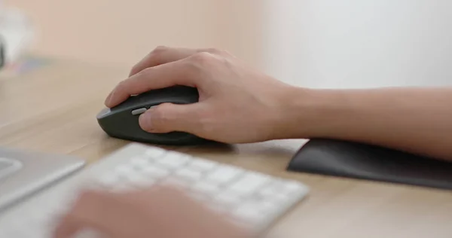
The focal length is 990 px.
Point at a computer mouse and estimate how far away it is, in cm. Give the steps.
Position in the image: (139, 105)
Opposite edges: (99, 123), (197, 101)
Size in pixels = sqrt((197 - 99)**2 + (123 - 101)**2) = 100 px
True size ~ 8.0 cm
Distance = focal length * true size / size in pixels = 990 * 8.0 / 100 = 79.2 cm
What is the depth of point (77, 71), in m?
1.01
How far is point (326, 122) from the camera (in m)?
0.74
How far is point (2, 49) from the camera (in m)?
1.02
